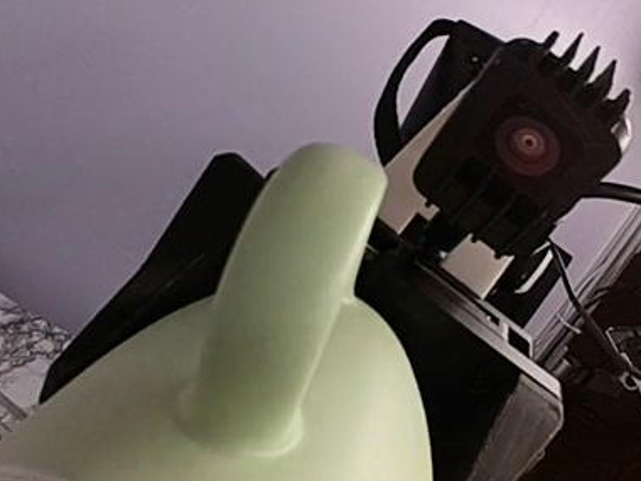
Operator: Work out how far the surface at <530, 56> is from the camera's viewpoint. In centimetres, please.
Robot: Roughly 11.1 centimetres from the viewpoint.
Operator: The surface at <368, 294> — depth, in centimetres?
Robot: About 15.6 centimetres from the camera.
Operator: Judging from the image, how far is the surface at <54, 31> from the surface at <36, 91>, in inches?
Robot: Just about 3.3 inches.
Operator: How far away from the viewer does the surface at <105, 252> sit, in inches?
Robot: Roughly 29.4 inches.
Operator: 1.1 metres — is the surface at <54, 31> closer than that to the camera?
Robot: Yes.
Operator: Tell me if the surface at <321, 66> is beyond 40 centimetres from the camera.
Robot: Yes.
